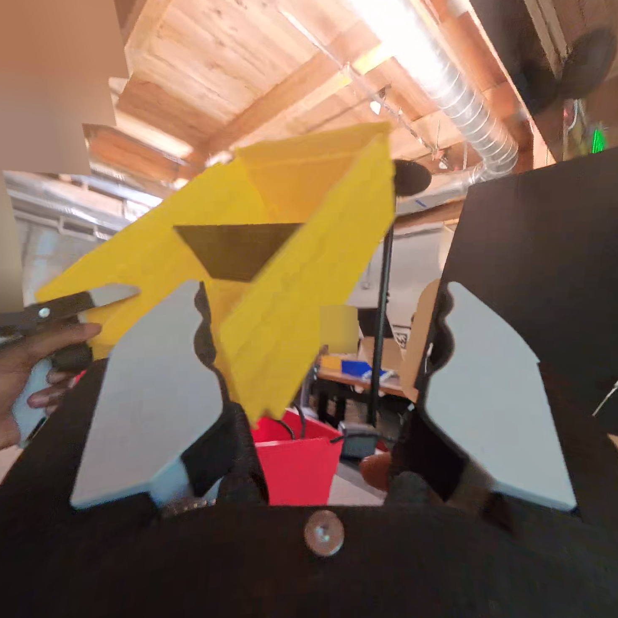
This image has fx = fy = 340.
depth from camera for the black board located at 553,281 18.7 inches
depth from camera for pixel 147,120 169.4 inches
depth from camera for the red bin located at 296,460 16.3 inches
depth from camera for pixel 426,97 127.3 inches
